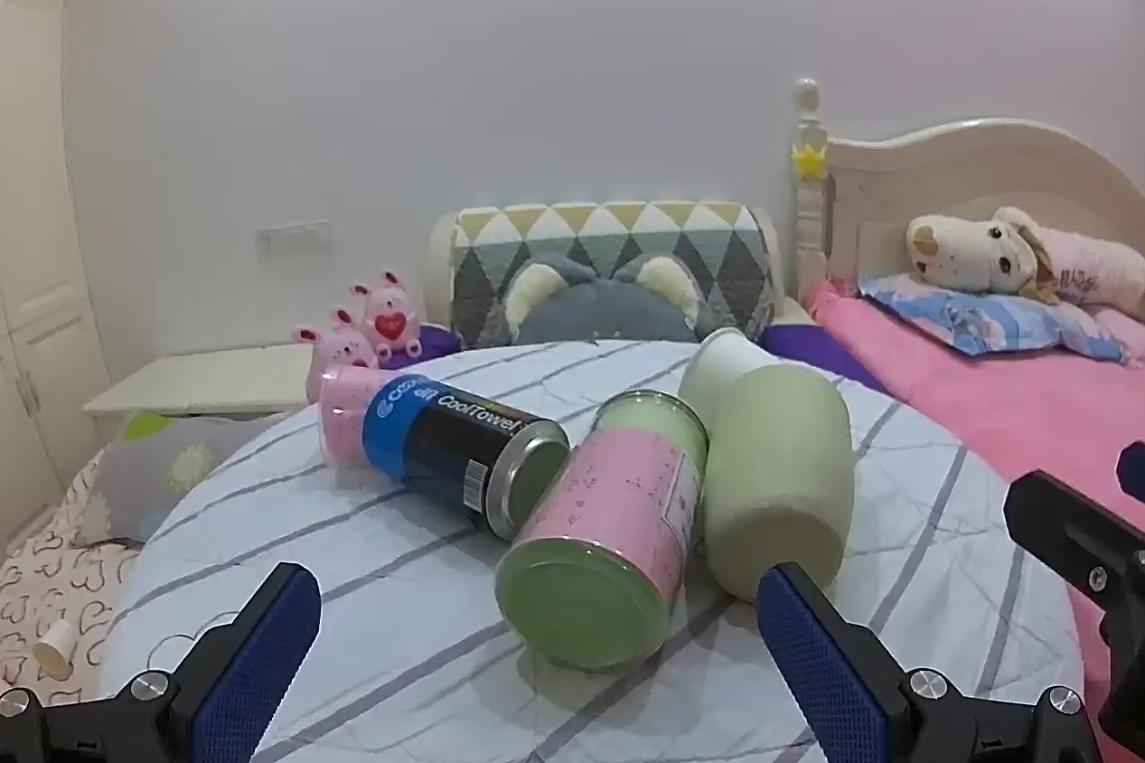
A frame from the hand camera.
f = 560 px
Can you estimate how wide the pink can at [589, 580] actually is?
I'd estimate 59 mm.
Tell me how far into the scene the pink can at [589, 580] sits, measured from the camera.
I'd say 181 mm.
Quick check: how far is the pink cup at [348, 389] from the pink can at [589, 580]?
I'd say 215 mm.
